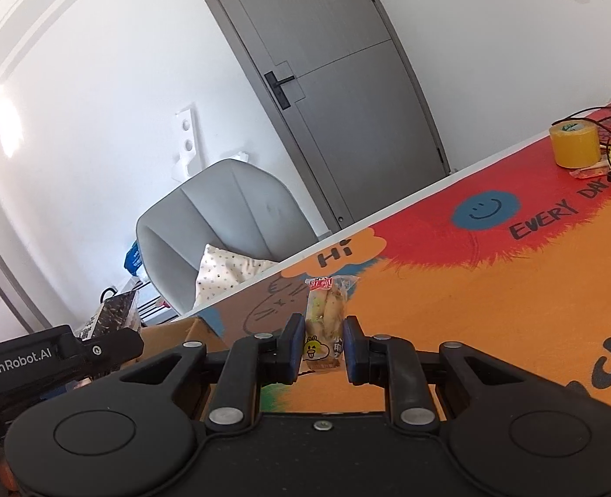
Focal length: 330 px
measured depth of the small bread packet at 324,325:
13.7cm.
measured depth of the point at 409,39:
141.7cm.
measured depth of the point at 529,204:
32.9cm.
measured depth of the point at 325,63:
159.7cm.
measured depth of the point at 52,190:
177.3cm.
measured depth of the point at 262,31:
149.0cm.
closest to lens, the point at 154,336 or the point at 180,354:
The point at 180,354.
